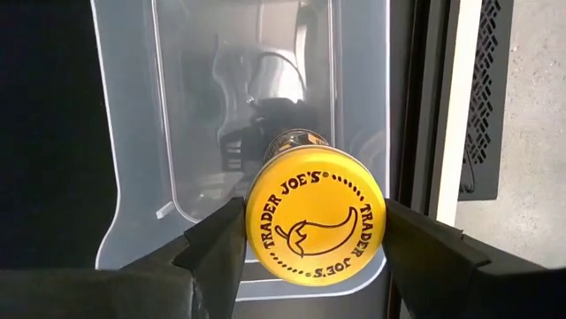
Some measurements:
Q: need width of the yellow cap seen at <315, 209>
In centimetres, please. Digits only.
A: 4.7
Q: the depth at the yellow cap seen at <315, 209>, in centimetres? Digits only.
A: 9.5
